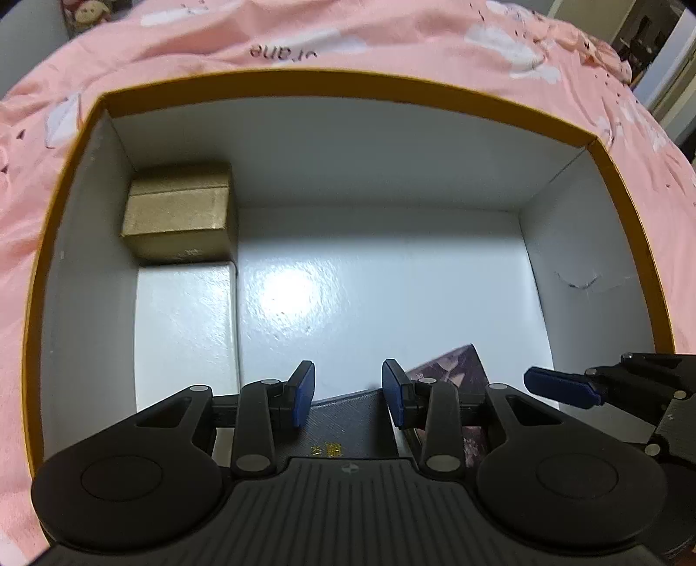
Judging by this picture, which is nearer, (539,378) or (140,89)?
(140,89)

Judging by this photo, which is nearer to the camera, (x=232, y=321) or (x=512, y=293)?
(x=232, y=321)

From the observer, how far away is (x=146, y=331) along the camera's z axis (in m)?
0.16

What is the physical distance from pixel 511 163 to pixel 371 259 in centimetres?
12.2

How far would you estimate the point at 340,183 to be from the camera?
0.684 ft

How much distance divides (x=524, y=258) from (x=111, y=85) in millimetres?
439

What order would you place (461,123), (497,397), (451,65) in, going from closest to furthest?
(497,397) → (461,123) → (451,65)

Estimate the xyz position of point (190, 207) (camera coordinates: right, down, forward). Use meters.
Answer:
(-0.088, -0.046, 0.155)

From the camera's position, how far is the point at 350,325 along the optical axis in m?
0.21

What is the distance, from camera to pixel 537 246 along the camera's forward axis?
248 mm

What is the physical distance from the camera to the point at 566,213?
0.21 meters

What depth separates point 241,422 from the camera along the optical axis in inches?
3.05

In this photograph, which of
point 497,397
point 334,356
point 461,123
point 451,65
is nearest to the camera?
point 497,397

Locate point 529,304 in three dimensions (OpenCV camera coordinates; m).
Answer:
(0.149, 0.010, 0.246)

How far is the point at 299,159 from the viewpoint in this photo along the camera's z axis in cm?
18.2

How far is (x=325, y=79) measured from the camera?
5.07 inches

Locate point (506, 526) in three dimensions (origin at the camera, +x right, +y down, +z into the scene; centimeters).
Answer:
(2.6, 4.0, 4.0)

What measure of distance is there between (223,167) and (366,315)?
0.13m

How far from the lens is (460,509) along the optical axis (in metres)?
0.05

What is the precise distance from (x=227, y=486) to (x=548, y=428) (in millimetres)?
74

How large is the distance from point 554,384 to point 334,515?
0.564 feet

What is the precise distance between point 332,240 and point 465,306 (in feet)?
0.36

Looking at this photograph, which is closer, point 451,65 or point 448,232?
point 448,232
